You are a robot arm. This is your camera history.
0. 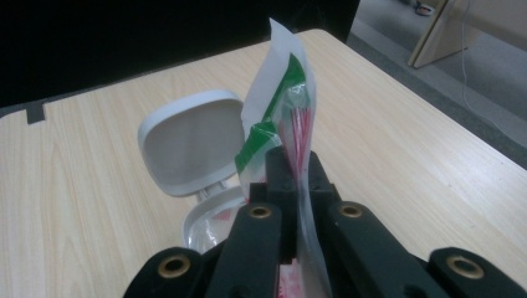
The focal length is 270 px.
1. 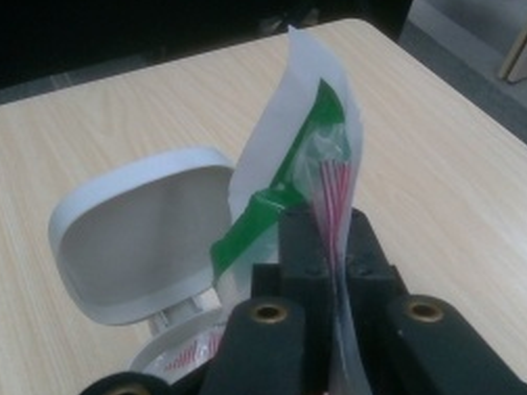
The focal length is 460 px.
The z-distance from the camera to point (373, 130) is 0.446 m.
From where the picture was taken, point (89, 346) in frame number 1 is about 0.291 m away.
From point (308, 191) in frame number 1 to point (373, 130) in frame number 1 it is 0.352 m.
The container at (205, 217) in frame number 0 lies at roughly 0.204 m from the camera.
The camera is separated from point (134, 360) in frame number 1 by 0.184 m.
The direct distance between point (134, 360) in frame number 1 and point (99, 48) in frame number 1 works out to 1.066 m.
